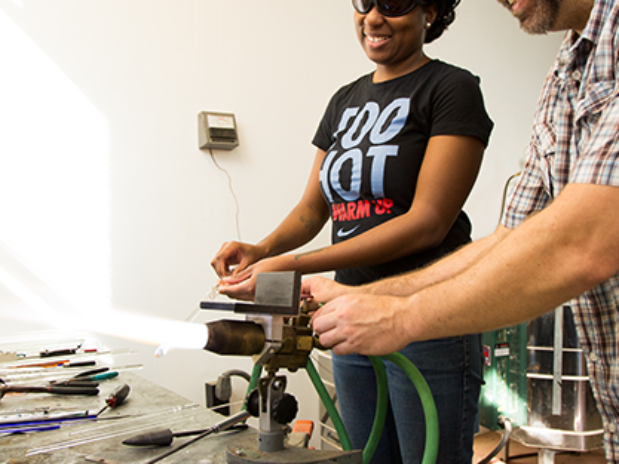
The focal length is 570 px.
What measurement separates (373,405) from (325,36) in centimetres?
224

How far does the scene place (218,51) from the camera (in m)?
2.70

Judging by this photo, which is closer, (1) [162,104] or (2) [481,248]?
(2) [481,248]

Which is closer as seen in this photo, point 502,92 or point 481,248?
point 481,248

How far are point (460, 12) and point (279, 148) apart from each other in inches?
68.8

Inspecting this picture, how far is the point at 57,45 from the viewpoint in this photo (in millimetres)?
2364

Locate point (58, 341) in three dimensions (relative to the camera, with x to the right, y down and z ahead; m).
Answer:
(-0.91, 0.40, 2.10)

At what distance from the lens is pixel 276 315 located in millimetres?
929

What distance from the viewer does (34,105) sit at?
91.0 inches

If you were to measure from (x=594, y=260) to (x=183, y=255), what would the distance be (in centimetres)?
216

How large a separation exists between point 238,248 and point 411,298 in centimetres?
80

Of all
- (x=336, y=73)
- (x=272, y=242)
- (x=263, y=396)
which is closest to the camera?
(x=263, y=396)

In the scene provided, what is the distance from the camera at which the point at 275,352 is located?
37.6 inches

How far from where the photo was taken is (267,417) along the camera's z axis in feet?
3.11

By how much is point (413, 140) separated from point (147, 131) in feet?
5.16

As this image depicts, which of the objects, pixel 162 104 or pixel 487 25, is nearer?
pixel 162 104

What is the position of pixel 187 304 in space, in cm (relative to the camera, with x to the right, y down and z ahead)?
(-55, 33, 261)

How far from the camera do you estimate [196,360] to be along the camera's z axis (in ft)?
8.56

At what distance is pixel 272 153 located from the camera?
2.85 meters

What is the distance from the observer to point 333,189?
1454 mm

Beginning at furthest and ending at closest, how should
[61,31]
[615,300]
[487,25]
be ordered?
[487,25]
[61,31]
[615,300]

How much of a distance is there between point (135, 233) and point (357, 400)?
5.00 feet

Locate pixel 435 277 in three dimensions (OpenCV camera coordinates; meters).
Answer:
(0.24, 0.09, 1.07)
